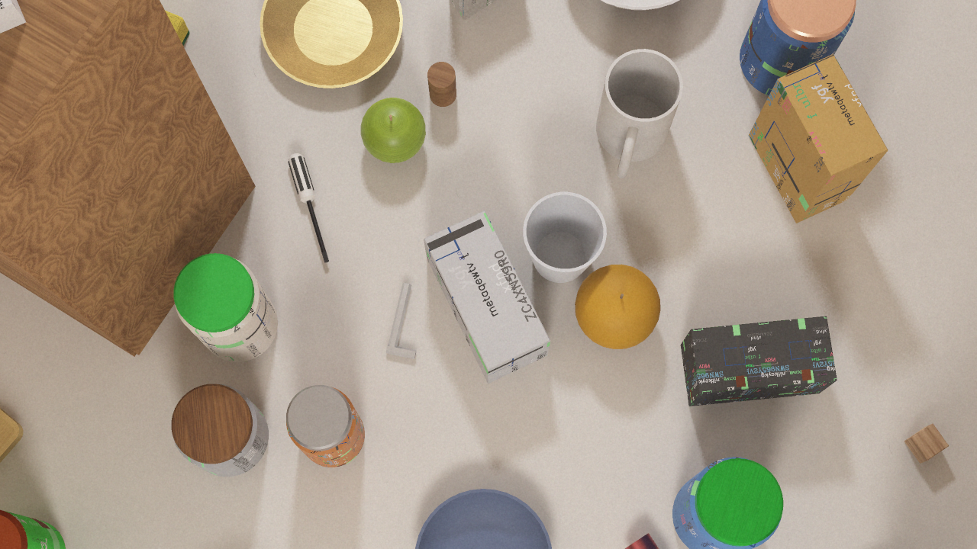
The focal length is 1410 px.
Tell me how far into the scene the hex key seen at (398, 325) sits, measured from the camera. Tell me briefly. About 1.37m.
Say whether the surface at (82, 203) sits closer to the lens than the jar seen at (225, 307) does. Yes.
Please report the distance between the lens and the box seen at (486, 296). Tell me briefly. About 1.31m.
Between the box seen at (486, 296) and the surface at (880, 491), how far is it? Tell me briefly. ~0.42m
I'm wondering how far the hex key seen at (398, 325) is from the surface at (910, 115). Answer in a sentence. My estimate is 0.56m.
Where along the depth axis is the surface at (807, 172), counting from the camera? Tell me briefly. Approximately 1.31m.
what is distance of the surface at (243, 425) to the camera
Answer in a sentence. It's about 1.26m away.
